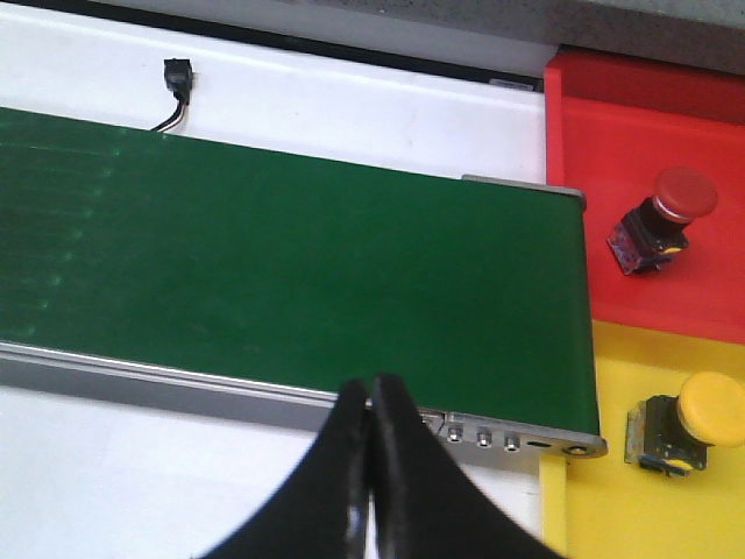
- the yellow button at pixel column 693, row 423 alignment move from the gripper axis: right: 154mm, then down: 100mm
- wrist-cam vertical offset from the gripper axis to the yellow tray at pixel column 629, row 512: down: 175mm
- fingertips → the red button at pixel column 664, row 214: 312mm
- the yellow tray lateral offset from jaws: right: 143mm
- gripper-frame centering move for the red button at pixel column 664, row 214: right: 180mm, then down: 26mm
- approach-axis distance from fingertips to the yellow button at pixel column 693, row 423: 141mm
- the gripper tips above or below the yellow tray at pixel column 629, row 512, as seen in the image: above
